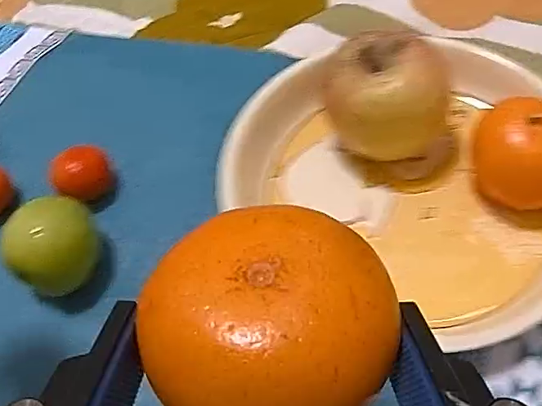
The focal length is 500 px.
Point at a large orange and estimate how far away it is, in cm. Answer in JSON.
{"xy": [268, 323], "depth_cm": 8.8}
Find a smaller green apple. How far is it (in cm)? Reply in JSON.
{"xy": [50, 247], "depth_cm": 23.5}
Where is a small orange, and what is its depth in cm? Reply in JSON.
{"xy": [522, 143], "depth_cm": 21.4}
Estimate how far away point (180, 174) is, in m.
0.305
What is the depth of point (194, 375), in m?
0.089
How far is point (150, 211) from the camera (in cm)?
29.1
